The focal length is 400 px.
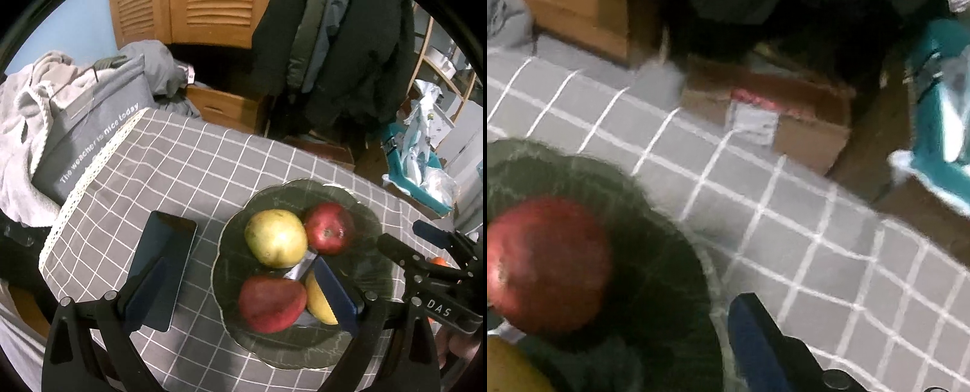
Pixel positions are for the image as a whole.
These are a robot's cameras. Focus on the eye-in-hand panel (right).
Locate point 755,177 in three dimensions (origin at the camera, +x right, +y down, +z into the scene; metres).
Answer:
(0.018, -0.012, 0.255)

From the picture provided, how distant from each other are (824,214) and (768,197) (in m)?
0.04

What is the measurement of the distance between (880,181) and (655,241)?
1.084ft

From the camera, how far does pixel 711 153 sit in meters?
0.26

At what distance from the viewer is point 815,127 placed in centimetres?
59.1

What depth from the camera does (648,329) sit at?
8.29 inches

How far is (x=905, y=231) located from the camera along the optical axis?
9.94 inches

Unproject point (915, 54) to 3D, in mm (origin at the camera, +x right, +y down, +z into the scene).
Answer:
(253, -172, 448)

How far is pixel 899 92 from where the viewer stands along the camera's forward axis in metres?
0.47

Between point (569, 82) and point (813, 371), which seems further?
point (569, 82)

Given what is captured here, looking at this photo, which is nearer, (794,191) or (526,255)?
(526,255)

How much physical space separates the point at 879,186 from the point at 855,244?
242mm

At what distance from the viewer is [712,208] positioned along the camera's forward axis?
0.800 ft

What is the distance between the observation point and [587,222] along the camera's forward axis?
0.18m

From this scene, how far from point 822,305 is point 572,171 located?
168 millimetres

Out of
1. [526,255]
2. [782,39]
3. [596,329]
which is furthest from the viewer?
[782,39]

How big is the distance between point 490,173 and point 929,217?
1.416 feet

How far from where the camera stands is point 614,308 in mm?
213

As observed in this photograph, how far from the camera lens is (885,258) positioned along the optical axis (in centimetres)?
24.3

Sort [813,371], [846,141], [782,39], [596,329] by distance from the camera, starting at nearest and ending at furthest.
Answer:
[813,371]
[596,329]
[846,141]
[782,39]

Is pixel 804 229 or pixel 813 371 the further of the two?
pixel 804 229

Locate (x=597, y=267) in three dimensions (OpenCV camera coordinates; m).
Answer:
(-0.060, 0.034, 0.176)

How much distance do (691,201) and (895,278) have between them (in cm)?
14.4
